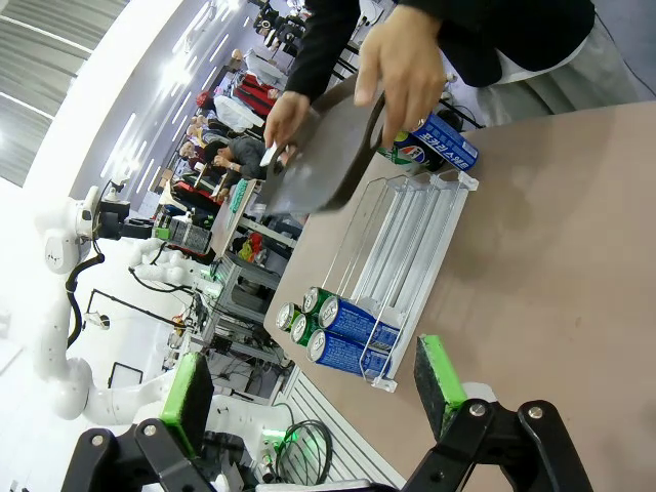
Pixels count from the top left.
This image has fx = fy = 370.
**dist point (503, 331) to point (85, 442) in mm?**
Roughly 466 millimeters in a straight line.

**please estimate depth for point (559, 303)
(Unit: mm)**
About 383 millimeters from the camera.

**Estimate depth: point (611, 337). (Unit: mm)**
I'd estimate 306 millimeters.

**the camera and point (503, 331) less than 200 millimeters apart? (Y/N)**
N

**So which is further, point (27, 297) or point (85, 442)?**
I think point (27, 297).

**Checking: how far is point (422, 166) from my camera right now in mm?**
Somewhere near 744 millimeters.

